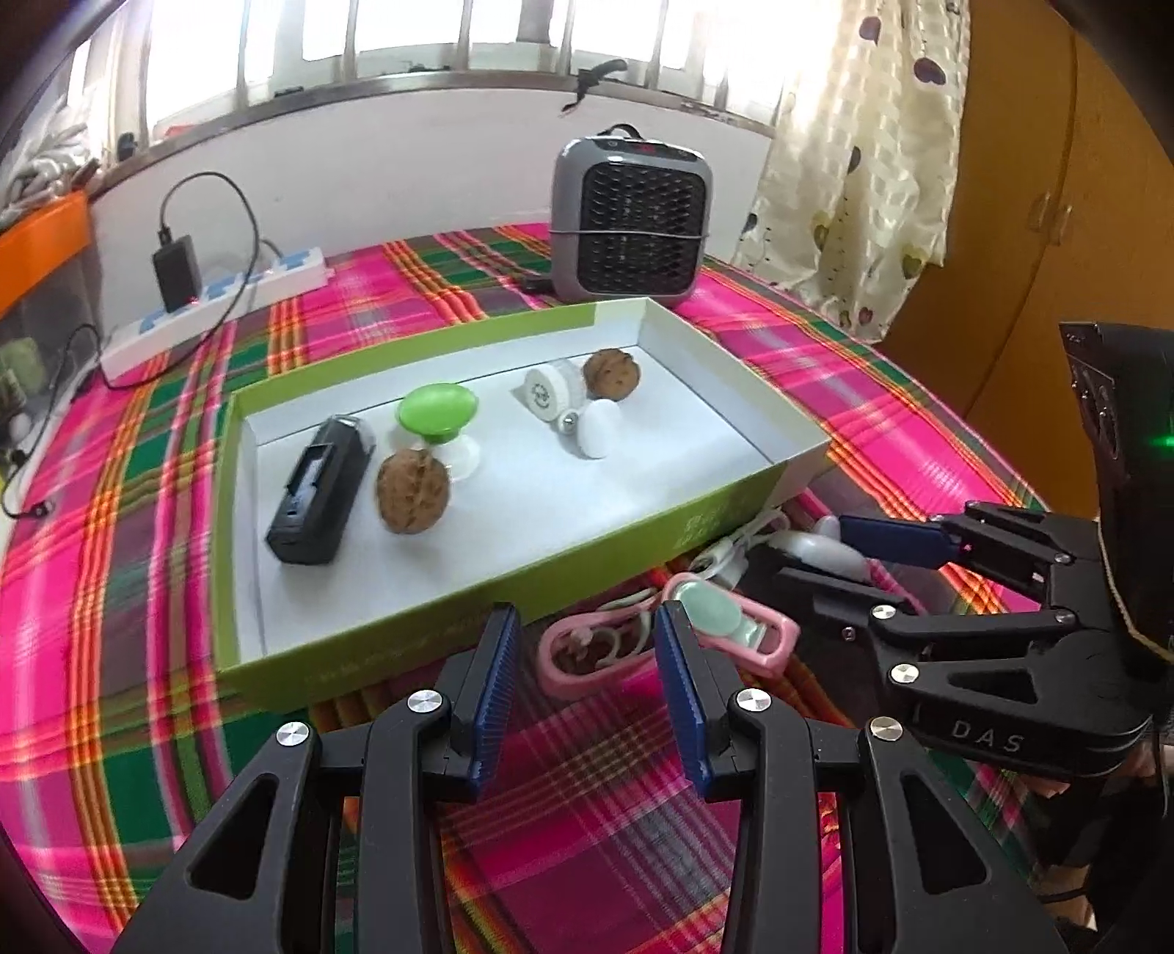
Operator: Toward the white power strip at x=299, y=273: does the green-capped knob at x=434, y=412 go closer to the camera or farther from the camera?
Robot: farther
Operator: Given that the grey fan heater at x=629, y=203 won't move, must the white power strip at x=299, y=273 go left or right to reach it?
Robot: right
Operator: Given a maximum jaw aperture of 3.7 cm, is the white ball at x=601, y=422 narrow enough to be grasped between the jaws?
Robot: yes
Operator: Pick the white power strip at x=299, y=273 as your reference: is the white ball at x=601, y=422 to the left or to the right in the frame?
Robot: right
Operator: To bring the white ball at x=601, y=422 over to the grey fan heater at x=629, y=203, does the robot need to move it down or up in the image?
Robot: up
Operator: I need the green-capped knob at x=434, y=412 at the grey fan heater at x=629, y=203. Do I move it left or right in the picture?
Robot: right
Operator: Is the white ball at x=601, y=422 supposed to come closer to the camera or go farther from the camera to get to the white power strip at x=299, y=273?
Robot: farther
